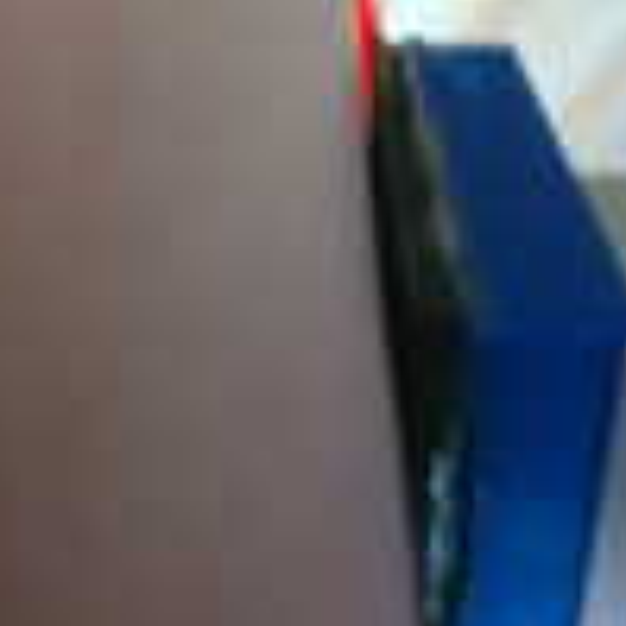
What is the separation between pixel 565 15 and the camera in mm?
586

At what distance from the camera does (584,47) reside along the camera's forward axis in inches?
23.49

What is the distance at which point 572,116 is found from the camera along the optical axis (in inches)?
24.38

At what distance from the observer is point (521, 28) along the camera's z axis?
0.589 metres

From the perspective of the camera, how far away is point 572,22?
0.589 metres

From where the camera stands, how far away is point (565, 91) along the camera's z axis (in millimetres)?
610

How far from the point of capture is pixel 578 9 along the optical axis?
0.585 m
